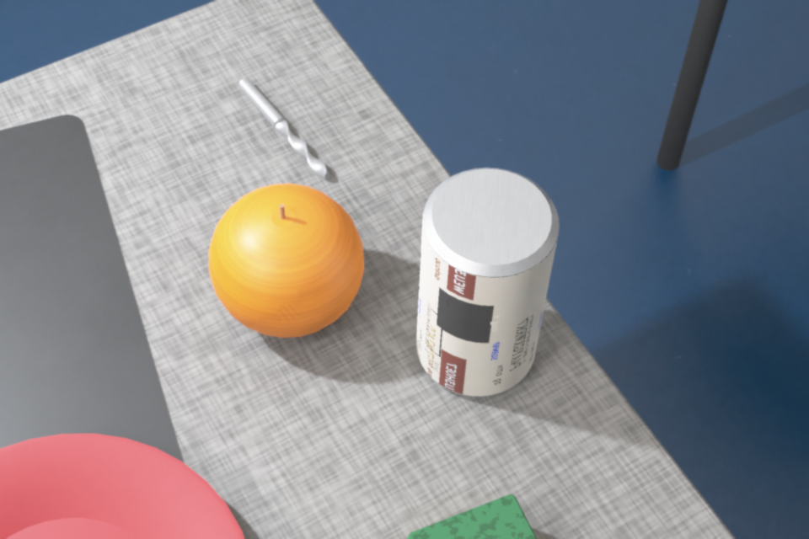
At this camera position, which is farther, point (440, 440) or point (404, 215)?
point (404, 215)

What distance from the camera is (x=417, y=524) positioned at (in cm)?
68.3

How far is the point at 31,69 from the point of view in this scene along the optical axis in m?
1.68

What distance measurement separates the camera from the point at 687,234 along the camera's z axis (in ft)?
5.10

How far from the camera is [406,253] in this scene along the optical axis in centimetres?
78.1

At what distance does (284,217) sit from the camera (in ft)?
2.28

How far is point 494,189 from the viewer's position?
0.65 metres

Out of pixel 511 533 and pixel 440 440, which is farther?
pixel 440 440

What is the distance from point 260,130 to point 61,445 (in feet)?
0.80

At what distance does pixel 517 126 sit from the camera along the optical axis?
1.64 metres

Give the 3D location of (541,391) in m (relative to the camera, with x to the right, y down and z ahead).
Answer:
(0.075, 0.066, 0.730)

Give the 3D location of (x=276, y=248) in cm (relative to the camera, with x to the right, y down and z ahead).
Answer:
(-6.6, -1.1, 68.9)

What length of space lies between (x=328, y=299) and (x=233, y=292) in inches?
1.97

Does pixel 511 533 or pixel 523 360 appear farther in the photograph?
pixel 523 360

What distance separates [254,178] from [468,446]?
21.9 cm

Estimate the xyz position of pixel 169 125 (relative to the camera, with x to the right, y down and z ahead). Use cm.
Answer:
(-14.6, -9.0, 83.3)

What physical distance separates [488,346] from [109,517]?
8.26 inches

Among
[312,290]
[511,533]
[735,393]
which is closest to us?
[511,533]

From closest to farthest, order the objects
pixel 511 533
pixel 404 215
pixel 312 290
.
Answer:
pixel 511 533, pixel 312 290, pixel 404 215

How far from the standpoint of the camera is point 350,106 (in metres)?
0.84

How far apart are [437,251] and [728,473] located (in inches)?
32.93

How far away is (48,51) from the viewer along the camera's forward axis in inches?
66.90

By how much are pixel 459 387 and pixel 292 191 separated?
13.8cm
